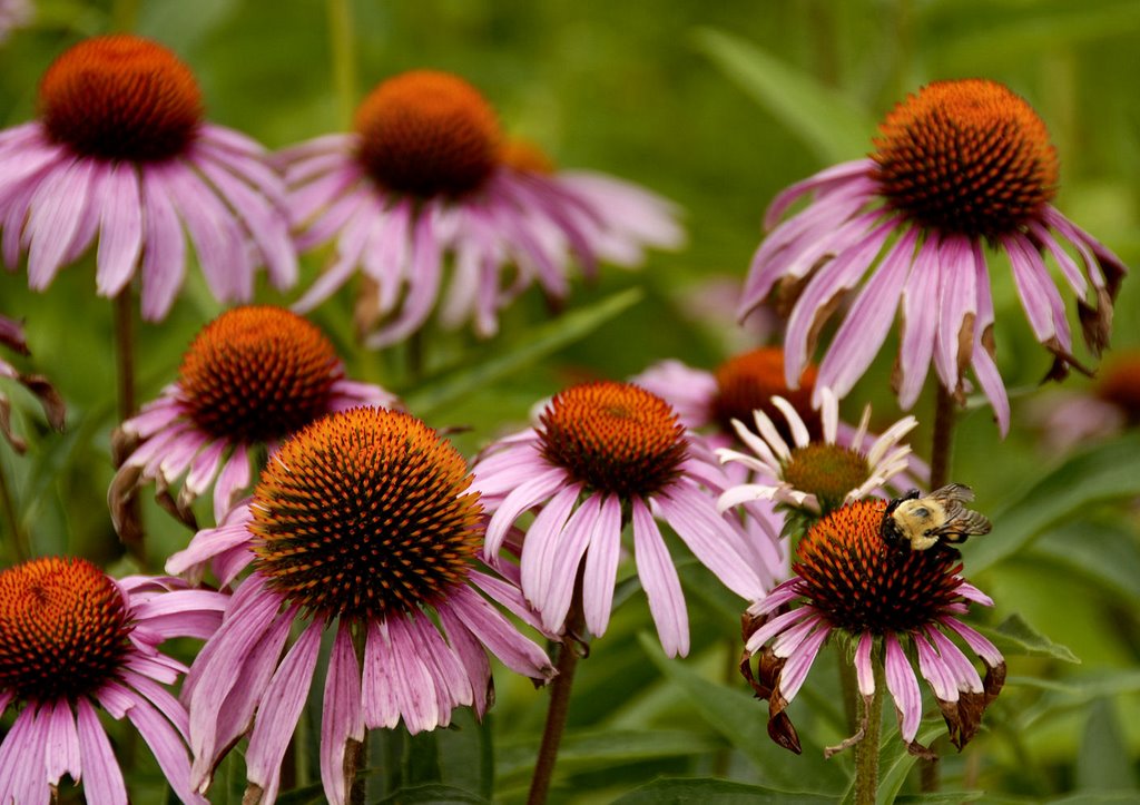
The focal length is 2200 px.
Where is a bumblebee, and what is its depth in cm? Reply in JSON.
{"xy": [932, 519], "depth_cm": 32.6}
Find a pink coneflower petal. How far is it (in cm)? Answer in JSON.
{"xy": [282, 712], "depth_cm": 32.3}
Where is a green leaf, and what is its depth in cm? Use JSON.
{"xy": [518, 353], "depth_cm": 45.4}
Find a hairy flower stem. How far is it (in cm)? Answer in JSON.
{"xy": [128, 413], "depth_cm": 41.3}
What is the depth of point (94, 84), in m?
0.429
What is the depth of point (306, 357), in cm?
38.5
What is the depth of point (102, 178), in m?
0.425
